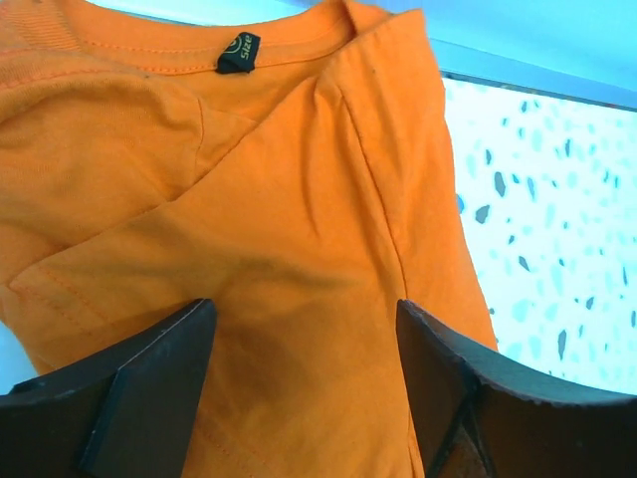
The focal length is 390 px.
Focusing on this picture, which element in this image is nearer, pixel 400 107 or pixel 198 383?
pixel 198 383

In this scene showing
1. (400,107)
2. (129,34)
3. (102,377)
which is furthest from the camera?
(400,107)

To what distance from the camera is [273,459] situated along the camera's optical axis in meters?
0.151

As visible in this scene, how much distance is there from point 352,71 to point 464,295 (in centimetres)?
12.4

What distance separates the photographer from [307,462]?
6.17 inches

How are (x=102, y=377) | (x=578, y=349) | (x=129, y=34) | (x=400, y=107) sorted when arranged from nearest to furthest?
(x=102, y=377), (x=129, y=34), (x=400, y=107), (x=578, y=349)

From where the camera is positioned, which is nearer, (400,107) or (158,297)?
(158,297)

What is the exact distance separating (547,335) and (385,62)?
0.232 m

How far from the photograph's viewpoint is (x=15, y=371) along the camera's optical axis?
0.120 metres

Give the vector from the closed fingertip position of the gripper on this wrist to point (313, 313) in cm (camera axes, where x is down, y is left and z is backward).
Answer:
(0.5, -0.3, -1.2)

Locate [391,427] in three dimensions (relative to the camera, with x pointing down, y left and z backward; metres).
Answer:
(0.085, -0.031, -0.177)

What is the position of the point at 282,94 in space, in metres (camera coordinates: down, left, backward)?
(-0.066, 0.019, -0.172)

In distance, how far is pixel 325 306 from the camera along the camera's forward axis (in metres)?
0.162

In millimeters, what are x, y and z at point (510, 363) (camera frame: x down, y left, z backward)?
(27, -42, -86)

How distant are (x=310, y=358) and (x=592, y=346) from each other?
0.946ft

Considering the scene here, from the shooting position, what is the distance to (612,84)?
1.274 feet

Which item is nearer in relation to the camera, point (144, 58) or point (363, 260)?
point (144, 58)

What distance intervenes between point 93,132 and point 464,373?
13.4 centimetres

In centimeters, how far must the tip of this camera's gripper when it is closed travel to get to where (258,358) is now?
2.8

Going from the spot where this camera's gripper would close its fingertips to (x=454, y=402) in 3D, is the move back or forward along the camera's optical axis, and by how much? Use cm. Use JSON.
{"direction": "back", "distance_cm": 6.4}

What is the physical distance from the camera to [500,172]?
0.267 m

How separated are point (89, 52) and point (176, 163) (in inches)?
1.87

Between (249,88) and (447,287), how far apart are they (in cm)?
13.3

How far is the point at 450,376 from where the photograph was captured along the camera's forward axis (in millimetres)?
87

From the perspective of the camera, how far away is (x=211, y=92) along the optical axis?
0.156 meters

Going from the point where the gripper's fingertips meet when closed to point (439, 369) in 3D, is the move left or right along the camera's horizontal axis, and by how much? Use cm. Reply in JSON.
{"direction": "right", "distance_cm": 3.6}

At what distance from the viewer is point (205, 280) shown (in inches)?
5.56
